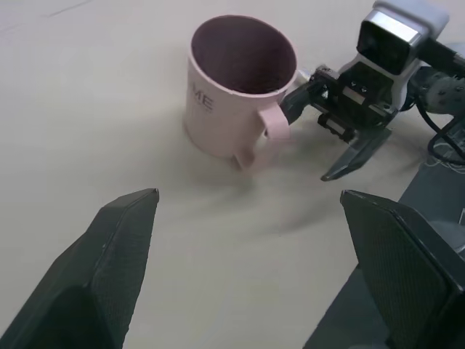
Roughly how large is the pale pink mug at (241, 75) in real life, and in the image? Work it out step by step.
Physical size ≈ 12.1 cm
Edges: (233, 158), (247, 17)
Apparent size = √((247 − 233)² + (158 − 17)²) = 142 px
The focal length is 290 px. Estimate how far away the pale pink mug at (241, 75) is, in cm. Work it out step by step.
Depth = focal length × physical size ÷ apparent size = 290 × 12.1 ÷ 142 = 24.7 cm
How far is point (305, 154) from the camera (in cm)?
29.5
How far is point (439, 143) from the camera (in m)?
0.341
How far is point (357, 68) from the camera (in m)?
0.225
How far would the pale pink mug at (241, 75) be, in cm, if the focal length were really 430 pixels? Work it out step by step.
Depth = focal length × physical size ÷ apparent size = 430 × 12.1 ÷ 142 = 36.6 cm
